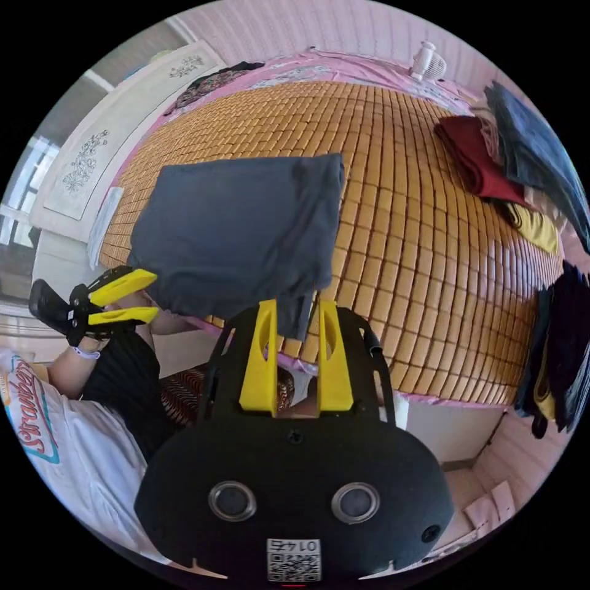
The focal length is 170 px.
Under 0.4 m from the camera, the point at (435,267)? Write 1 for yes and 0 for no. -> 1
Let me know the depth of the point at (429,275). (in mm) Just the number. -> 214
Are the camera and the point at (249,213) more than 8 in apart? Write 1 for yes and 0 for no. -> 1
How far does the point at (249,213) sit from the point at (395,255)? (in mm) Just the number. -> 249
